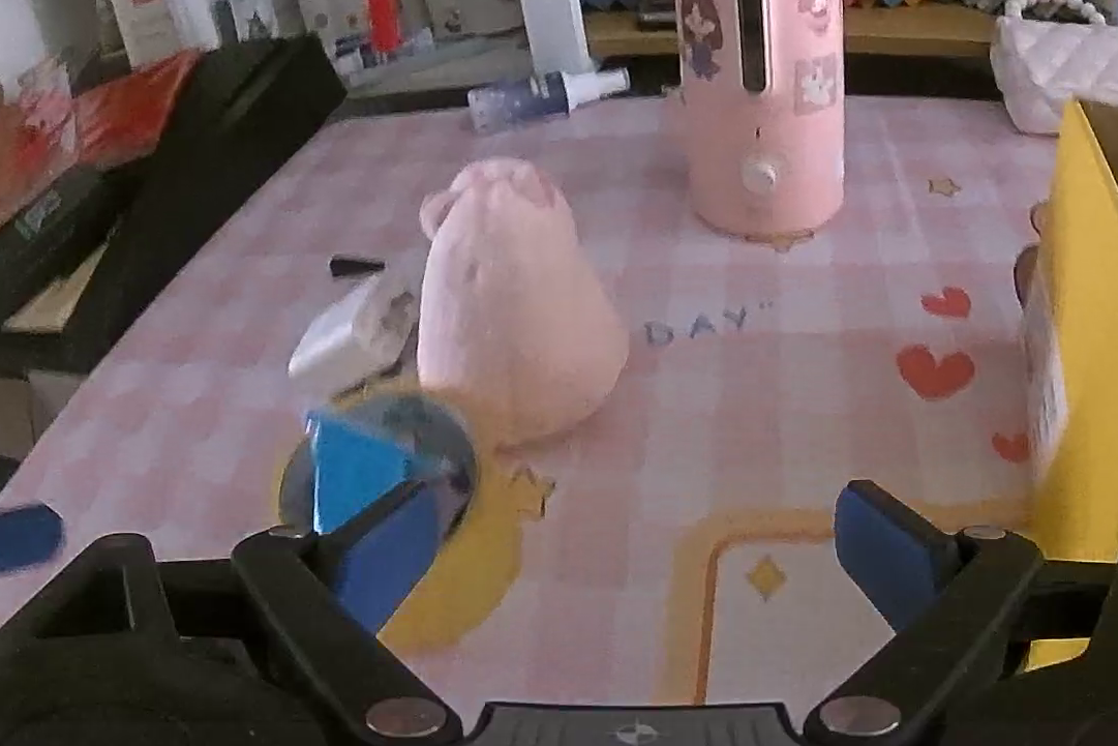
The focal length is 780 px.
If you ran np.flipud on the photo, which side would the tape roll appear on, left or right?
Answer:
left
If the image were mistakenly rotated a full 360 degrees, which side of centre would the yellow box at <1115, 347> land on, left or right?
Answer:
right
